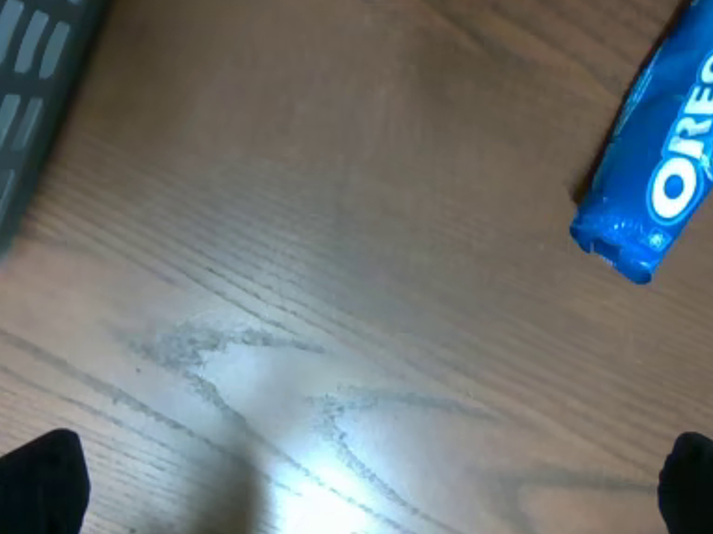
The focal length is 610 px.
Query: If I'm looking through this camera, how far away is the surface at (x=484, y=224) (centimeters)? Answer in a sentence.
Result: I'd estimate 33 cm.
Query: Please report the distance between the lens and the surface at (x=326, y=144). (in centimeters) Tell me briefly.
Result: Close to 32 cm.
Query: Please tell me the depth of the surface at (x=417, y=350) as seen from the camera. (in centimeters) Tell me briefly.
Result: 34 cm.
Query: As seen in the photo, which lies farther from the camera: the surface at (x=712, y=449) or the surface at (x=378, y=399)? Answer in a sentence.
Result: The surface at (x=378, y=399) is the farther one.
